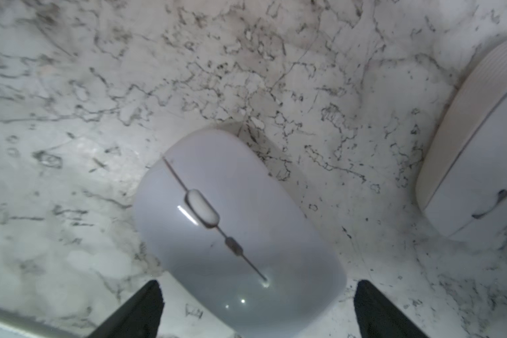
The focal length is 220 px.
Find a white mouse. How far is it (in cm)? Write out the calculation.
Location: (223, 227)
Edge pixels: (163, 158), (307, 324)
Apparent size = √((307 - 163)² + (324 - 158)²) = 220 px
Physical size ≈ 9.1 cm
Depth = focal length · physical size / apparent size = 220 · 9.1 / 220 = 9.1 cm
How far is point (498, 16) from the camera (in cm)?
11.6
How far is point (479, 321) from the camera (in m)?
0.152
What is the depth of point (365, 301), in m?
0.088
